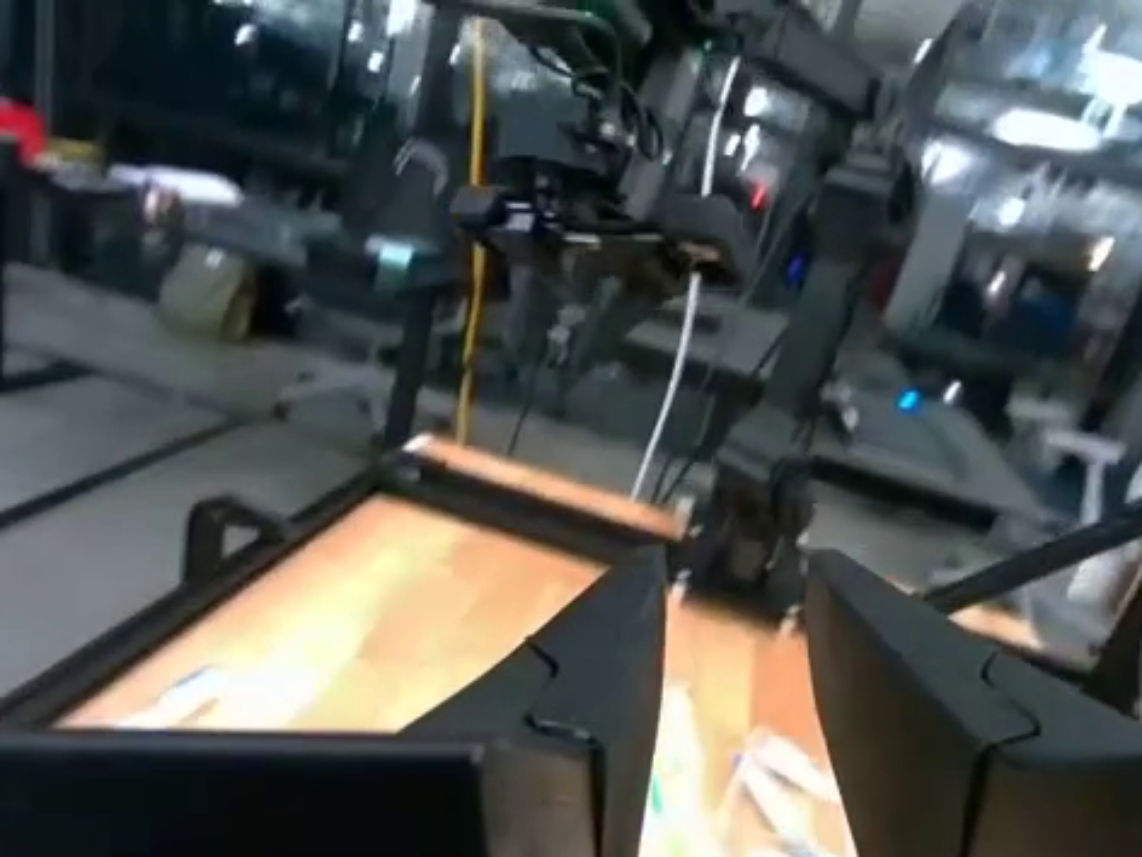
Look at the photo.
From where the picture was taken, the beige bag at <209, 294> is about 3314 mm away.
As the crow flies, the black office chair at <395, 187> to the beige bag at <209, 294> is 998 mm.
